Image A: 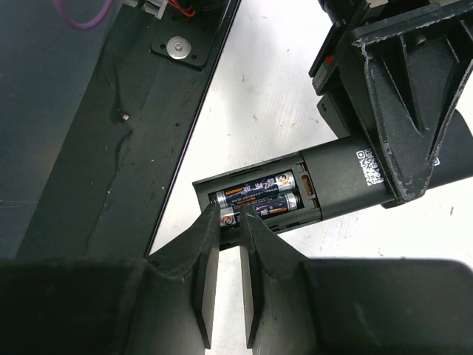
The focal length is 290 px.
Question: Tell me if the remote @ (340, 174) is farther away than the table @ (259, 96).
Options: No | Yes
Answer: No

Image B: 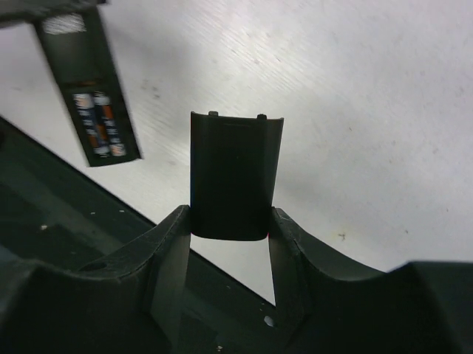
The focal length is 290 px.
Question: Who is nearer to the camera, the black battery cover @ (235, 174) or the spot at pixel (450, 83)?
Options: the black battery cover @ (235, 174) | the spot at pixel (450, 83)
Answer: the black battery cover @ (235, 174)

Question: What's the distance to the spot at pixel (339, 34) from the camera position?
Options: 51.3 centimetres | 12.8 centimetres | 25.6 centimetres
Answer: 25.6 centimetres

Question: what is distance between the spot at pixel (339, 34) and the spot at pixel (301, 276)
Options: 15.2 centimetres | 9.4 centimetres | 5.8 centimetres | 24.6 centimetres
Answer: 24.6 centimetres

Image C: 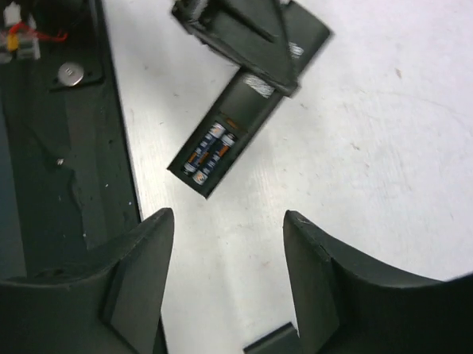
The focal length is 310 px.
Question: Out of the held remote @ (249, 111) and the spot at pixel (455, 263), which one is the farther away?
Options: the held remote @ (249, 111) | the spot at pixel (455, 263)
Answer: the spot at pixel (455, 263)

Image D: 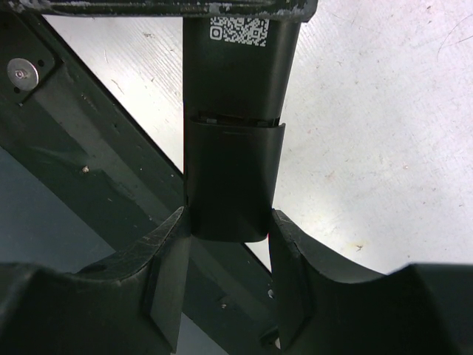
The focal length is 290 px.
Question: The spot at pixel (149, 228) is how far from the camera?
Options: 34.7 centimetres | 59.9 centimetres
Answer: 34.7 centimetres

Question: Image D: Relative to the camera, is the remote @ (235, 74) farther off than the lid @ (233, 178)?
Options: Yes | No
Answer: No

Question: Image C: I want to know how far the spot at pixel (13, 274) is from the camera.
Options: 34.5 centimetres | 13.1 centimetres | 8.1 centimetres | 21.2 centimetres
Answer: 34.5 centimetres

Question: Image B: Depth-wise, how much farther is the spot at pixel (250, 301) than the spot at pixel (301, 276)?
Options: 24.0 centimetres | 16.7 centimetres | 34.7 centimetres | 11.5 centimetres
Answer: 24.0 centimetres

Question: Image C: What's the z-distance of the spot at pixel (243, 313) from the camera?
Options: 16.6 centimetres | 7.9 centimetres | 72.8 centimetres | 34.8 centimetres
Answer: 34.8 centimetres

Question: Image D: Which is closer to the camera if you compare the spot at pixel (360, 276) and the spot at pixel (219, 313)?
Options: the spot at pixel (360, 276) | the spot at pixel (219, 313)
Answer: the spot at pixel (360, 276)

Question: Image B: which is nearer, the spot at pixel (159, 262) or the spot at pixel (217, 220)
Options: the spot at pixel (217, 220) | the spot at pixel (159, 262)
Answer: the spot at pixel (159, 262)

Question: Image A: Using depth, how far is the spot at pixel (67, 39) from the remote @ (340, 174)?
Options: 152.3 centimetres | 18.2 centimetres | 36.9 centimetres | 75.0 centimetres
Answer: 36.9 centimetres

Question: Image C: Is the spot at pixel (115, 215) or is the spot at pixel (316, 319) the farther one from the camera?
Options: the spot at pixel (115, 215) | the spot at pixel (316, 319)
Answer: the spot at pixel (115, 215)

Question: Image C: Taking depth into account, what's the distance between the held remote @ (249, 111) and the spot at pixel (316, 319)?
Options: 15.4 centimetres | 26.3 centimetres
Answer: 15.4 centimetres

